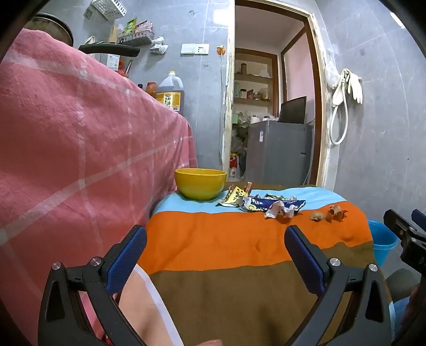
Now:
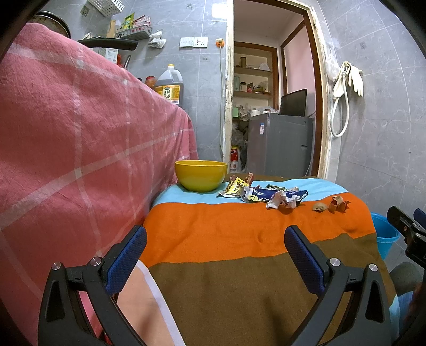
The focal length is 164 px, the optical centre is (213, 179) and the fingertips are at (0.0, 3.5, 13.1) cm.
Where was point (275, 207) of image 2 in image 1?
[273, 216]
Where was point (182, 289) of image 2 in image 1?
[182, 296]
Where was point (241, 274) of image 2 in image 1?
[238, 282]
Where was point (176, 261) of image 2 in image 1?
[176, 269]
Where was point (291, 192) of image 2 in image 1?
[289, 202]
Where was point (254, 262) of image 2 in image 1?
[251, 271]
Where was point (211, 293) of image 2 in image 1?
[210, 300]
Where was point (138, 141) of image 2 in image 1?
[139, 150]
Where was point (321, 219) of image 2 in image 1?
[318, 228]
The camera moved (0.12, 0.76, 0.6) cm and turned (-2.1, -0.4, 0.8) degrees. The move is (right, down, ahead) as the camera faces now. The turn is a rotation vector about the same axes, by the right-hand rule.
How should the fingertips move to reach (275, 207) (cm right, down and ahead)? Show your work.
In image 1: (273, 216)
Lens distortion: small
Corrected for the turn = (273, 216) rotated by (2.1, 0.4, -0.8) degrees = (274, 209)
Shift in y = 209 − 207 = 2 px, too small to triangulate
Depth by eye ≈ 28.5 cm
Right of the camera ≈ 11.5 cm
Down from the camera ≈ 5.1 cm
From the fingertips = (right, down, depth) − fingertips = (11.5, 5.1, 28.5) − (0.0, 3.5, 13.1) = (11.5, 1.6, 15.4) cm
Would the fingertips close on that exact spot? no
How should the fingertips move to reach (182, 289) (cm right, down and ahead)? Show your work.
In image 1: (182, 296)
Lens distortion: too large to triangulate
Depth by eye ≈ 14.1 cm
Right of the camera ≈ -3.3 cm
Down from the camera ≈ 11.5 cm
From the fingertips = (right, down, depth) − fingertips = (-3.3, 11.5, 14.1) − (0.0, 3.5, 13.1) = (-3.3, 8.0, 1.0) cm
Would the fingertips close on that exact spot? no
